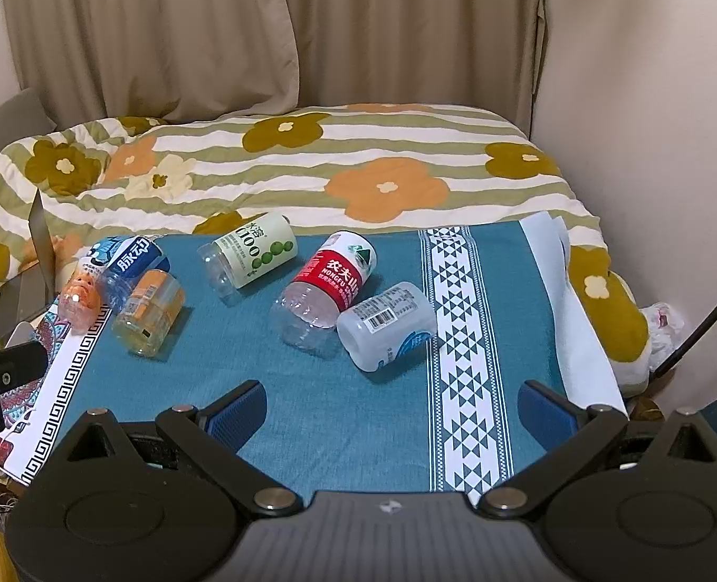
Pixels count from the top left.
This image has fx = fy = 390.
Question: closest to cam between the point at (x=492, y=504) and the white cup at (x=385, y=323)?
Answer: The point at (x=492, y=504) is in front.

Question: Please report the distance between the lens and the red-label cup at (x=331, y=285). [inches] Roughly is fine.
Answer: The depth is 14 inches.

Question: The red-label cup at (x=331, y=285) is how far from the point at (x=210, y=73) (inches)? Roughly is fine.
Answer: It's about 52 inches.

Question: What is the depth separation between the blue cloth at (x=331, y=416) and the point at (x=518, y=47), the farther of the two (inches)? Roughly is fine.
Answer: 33 inches.

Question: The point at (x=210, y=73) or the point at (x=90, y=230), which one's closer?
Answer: The nearer one is the point at (x=90, y=230).

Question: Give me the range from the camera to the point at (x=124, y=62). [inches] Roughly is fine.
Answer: About 47 inches.

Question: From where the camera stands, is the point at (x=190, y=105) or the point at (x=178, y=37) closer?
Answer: That's the point at (x=178, y=37).

